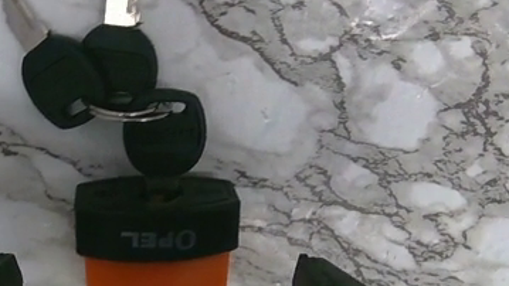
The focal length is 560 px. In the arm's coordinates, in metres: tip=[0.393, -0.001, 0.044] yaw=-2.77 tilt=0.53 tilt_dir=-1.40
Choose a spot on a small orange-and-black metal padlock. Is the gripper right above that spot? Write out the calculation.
Small orange-and-black metal padlock: at (155, 264)
Going straight down, the gripper lands at: (154, 263)
Gap right in the picture ~ 0.001 m
Gap up in the picture ~ -0.001 m
Picture right, in the arm's axes = (cos(yaw), sin(yaw)) = (cos(-2.77), sin(-2.77)) = (-0.932, -0.363)
Picture up, in the arm's axes = (-sin(yaw), cos(yaw)) = (0.363, -0.932)
Move = gap right * picture right + gap up * picture up = 0.001 * (-0.932, -0.363) + (-0.001) * (0.363, -0.932) = (-0.001, 0.001) m
New position = tip + move = (0.393, -0.001) + (-0.001, 0.001) = (0.392, 0.000) m
Length of the move = sqrt((-0.001)**2 + 0.001**2) = 0.001 m
Lined up (within 0.02 m)? 0.001 < 0.02, so yes
